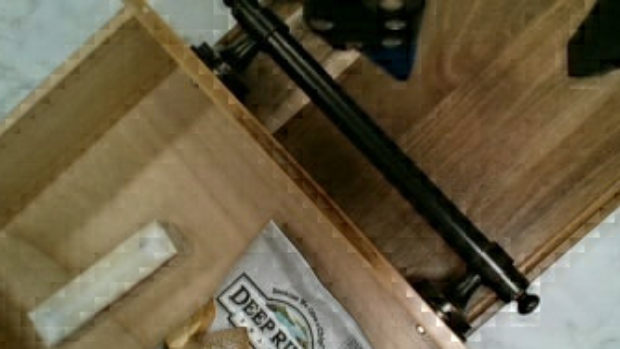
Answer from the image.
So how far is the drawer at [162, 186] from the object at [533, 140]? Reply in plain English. Best guess: 29.3 centimetres.
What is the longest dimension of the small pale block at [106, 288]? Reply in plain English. I'd guess 11.1 centimetres.
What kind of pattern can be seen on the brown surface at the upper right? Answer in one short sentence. It has a streaky wood-grain pattern.
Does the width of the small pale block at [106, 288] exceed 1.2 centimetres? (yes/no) yes
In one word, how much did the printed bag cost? Unknown
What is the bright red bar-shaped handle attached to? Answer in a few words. The handle is black, not red; it's on the drawer.
